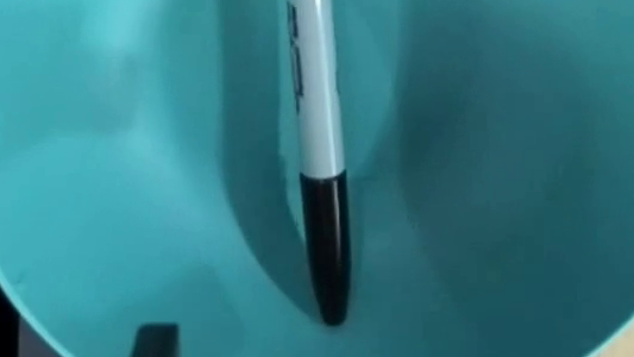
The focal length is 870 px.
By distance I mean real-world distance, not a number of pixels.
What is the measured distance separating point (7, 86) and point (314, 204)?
81 millimetres

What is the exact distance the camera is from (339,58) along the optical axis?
23.0 cm

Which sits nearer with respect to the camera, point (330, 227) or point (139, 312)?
point (139, 312)

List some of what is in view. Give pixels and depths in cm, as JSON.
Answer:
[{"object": "pen", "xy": [309, 29], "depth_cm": 20.7}, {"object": "bowl", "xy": [583, 219], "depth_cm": 21.2}]

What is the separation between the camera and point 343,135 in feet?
0.782

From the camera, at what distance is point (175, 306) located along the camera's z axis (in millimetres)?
210

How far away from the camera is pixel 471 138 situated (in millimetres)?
234

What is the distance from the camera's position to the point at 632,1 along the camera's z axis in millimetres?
195

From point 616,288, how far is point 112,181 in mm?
120

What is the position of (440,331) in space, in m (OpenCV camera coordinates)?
(0.031, 0.038, 0.219)

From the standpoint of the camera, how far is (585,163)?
212 millimetres

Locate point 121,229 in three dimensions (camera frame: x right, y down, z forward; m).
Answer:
(-0.046, 0.012, 0.204)

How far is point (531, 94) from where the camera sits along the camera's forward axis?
216mm

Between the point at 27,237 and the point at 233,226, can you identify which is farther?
the point at 233,226

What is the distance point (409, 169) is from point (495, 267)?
0.036 m

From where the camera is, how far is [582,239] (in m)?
0.212

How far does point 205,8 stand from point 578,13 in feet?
0.278
